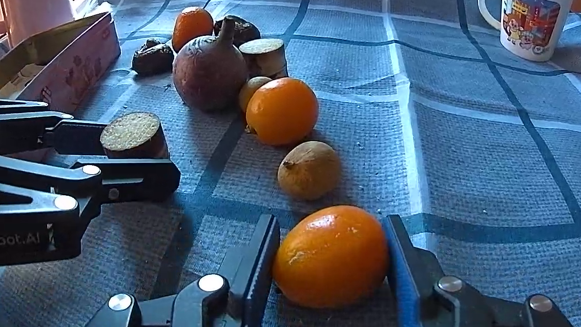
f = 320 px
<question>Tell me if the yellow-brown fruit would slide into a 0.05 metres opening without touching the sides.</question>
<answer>yes</answer>
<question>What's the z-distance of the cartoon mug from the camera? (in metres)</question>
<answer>0.273 metres</answer>
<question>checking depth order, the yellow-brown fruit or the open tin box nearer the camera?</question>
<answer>the yellow-brown fruit</answer>
